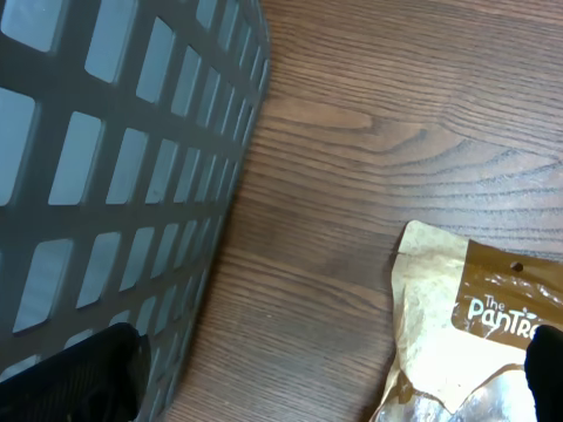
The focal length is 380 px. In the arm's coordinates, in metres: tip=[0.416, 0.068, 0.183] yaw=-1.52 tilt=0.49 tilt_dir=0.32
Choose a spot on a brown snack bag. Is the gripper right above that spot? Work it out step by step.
Brown snack bag: pixel (479, 293)
Where the gripper would land: (359, 263)
Gap right in the image ≈ 0.077 m
Gap up in the image ≈ -0.014 m
Image right, in the arm's axes = (cos(yaw), sin(yaw)) = (cos(-1.52), sin(-1.52)) = (0.051, -0.999)
Image up, in the arm's axes = (-sin(yaw), cos(yaw)) = (0.999, 0.051)
Move = gap right × image right + gap up × image up = 0.077 × (0.051, -0.999) + (-0.014) × (0.999, 0.051) = (-0.010, -0.078) m
New position = tip + move = (0.416, 0.068) + (-0.010, -0.078) = (0.406, -0.010) m
Length of the move = √((-0.010)² + (-0.078)²) = 0.079 m
Lined up (within 0.02 m)? 0.079 ≥ 0.02, so no
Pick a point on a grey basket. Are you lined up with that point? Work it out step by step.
Grey basket: pixel (108, 88)
Where the gripper would land: (359, 263)
Gap right in the image ≈ -0.066 m
Gap up in the image ≈ 0.070 m
Image right, in the arm's axes = (cos(yaw), sin(yaw)) = (cos(-1.52), sin(-1.52)) = (0.051, -0.999)
Image up, in the arm's axes = (-sin(yaw), cos(yaw)) = (0.999, 0.051)
Move = gap right × image right + gap up × image up = -0.066 × (0.051, -0.999) + 0.070 × (0.999, 0.051) = (0.067, 0.070) m
New position = tip + move = (0.416, 0.068) + (0.067, 0.070) = (0.483, 0.138) m
Length of the move = √(0.067² + 0.070²) = 0.097 m
Lined up (within 0.02 m)? 0.097 ≥ 0.02, so no
